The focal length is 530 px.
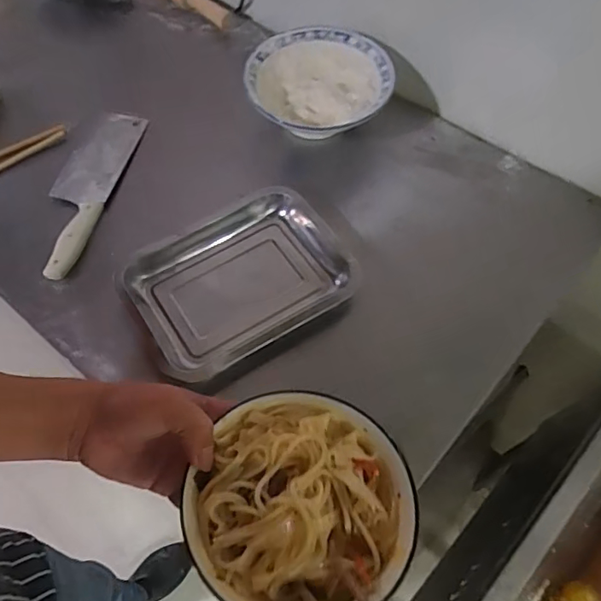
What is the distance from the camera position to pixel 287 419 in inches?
14.67

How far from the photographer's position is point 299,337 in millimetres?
618

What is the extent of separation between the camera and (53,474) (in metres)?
1.210

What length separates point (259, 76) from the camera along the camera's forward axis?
73.2cm

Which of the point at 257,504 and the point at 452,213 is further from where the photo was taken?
the point at 452,213

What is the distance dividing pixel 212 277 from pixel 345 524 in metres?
0.364

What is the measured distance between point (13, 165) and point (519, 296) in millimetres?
753

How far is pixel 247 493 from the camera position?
0.336m

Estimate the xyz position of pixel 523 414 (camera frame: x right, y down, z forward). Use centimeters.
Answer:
(43.0, 22.6, 109.0)

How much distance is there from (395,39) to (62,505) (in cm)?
126.7

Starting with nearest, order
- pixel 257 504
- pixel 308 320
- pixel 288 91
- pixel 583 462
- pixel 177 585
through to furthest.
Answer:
pixel 257 504, pixel 308 320, pixel 583 462, pixel 288 91, pixel 177 585

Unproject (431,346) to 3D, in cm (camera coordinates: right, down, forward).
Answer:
(20.9, 7.6, 89.8)

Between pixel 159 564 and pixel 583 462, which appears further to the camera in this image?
pixel 159 564

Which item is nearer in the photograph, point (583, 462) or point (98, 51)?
point (583, 462)

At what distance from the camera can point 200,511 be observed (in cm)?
33.6

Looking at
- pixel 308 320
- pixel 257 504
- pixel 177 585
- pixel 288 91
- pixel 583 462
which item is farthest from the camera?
pixel 177 585

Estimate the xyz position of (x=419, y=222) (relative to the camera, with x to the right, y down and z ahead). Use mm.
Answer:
(163, -109, 779)

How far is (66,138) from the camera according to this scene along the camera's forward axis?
0.710 metres

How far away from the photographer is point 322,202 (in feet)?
2.554

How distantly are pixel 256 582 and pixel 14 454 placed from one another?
0.617 ft

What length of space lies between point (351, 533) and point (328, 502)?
0.024 meters

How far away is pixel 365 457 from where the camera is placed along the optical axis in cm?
36.1

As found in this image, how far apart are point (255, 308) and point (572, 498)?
0.427 meters
